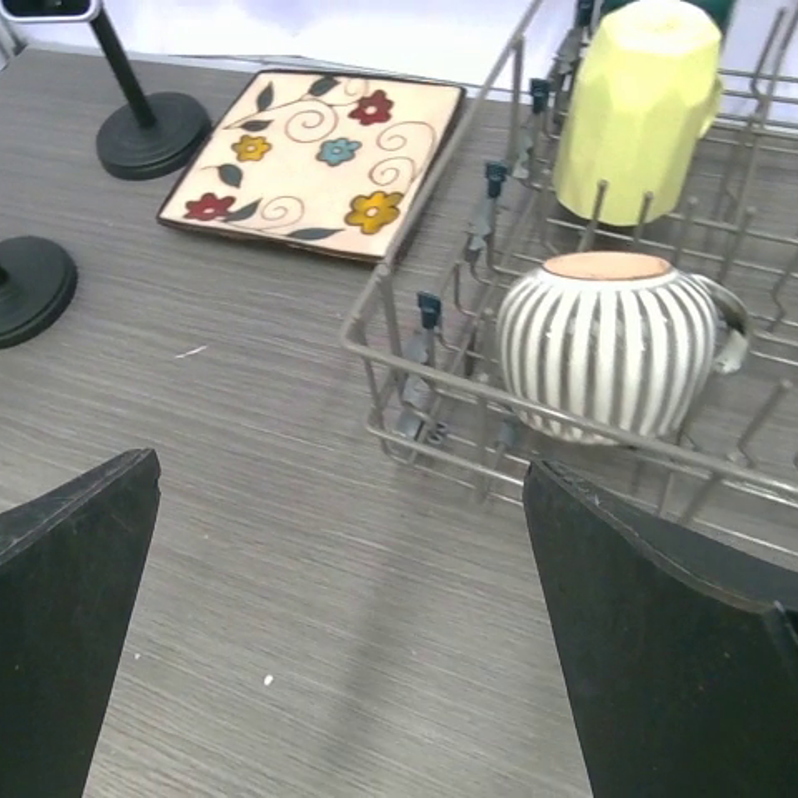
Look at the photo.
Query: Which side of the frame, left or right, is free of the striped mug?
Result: left
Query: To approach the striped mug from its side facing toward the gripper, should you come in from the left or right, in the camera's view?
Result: left
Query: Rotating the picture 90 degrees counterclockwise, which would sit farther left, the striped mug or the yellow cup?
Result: the yellow cup
